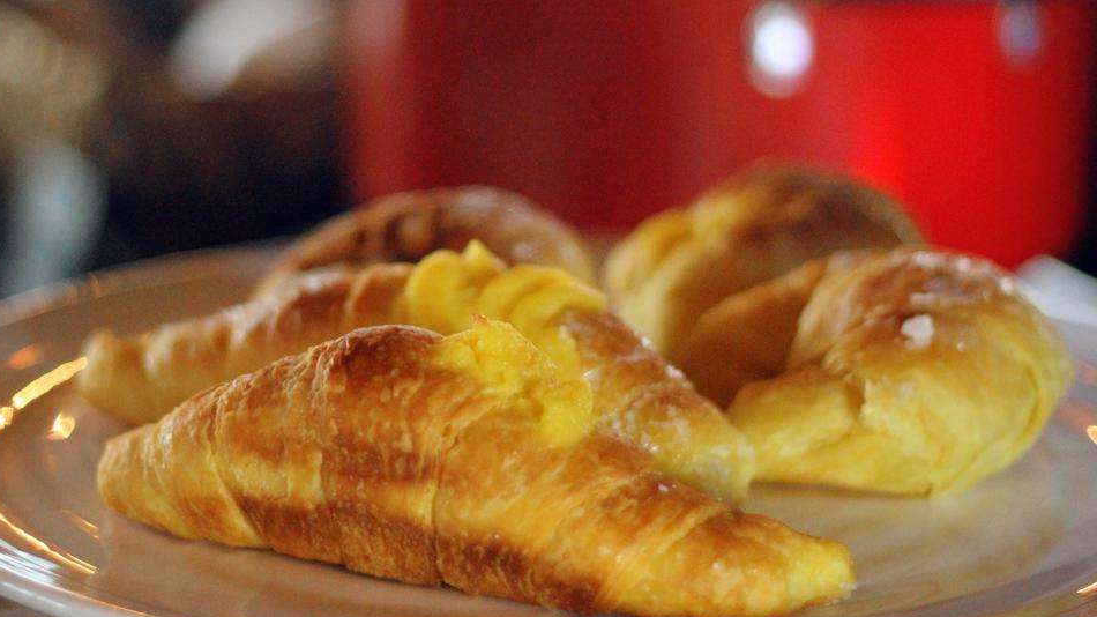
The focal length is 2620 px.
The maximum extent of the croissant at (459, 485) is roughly 0.143 metres.
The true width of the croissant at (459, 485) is 0.050 metres.
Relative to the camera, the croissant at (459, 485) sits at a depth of 0.499 metres.
